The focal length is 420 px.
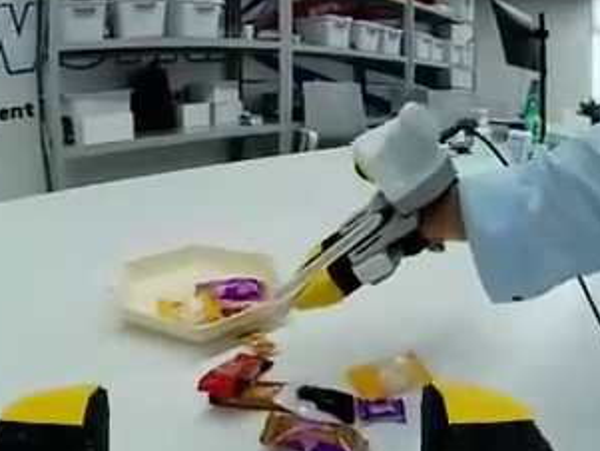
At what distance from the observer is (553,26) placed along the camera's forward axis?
4517 mm

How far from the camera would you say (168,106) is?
8.578ft

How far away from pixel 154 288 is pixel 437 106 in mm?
3263

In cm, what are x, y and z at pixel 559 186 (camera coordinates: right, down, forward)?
(22.1, -3.0, 30.9)

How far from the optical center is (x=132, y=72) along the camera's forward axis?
8.528ft

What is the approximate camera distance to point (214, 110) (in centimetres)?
266.9

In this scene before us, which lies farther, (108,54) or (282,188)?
(108,54)

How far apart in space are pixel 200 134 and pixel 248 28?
889 millimetres

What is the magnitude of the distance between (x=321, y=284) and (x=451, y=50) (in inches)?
183.87

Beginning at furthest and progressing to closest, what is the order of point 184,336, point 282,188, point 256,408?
point 282,188, point 184,336, point 256,408

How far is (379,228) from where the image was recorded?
38.0cm

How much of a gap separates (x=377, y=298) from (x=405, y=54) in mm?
3721

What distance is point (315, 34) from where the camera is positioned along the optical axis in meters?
3.040

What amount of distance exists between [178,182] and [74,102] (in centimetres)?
141.1

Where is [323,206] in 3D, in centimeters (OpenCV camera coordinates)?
(5.2, -4.1, 91.9)

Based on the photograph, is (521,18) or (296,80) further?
(296,80)

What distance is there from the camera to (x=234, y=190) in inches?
40.67

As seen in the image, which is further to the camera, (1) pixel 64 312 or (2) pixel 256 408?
(1) pixel 64 312

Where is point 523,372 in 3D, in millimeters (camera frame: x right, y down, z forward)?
(237, 155, 382)

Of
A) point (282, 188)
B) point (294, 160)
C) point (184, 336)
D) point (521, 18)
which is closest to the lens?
point (184, 336)

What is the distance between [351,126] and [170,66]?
1.405 metres

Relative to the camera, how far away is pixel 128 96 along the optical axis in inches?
89.74

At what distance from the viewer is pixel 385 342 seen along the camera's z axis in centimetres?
44.6
